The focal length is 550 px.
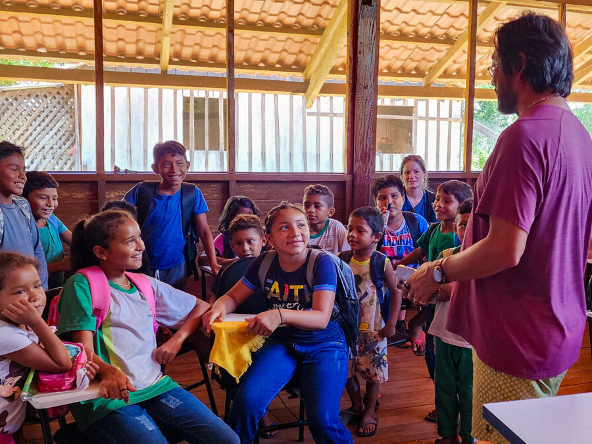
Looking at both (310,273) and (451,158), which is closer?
(310,273)

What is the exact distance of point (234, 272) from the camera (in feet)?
8.88

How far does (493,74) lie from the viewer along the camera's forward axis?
5.07ft

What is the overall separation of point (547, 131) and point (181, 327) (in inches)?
58.7

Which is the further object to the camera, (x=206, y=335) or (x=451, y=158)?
(x=451, y=158)

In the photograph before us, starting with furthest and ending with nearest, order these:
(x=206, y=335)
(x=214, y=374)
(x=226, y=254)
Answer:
(x=226, y=254), (x=214, y=374), (x=206, y=335)

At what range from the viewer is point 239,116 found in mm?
4956

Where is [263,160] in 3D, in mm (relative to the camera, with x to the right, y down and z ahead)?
(-296, -564, 5057)

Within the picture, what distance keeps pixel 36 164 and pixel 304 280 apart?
10.2 feet

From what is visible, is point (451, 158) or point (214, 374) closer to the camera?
point (214, 374)

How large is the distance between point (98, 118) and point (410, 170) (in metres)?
2.58

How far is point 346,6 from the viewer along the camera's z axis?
5.07 metres

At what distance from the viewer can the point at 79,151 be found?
180 inches

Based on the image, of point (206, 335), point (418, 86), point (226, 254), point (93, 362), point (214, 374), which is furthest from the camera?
point (418, 86)

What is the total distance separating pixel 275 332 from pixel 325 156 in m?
3.10

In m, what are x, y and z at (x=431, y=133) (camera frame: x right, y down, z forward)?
(1.37, -0.90, 5.58)

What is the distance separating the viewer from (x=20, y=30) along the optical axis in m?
4.47

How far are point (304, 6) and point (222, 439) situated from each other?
4240 mm

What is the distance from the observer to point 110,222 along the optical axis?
208cm

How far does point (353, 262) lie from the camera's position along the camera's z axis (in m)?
2.92

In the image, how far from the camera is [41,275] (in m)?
2.97

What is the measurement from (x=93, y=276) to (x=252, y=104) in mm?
3267

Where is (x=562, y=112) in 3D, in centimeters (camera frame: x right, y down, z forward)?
(68, -28, 140)
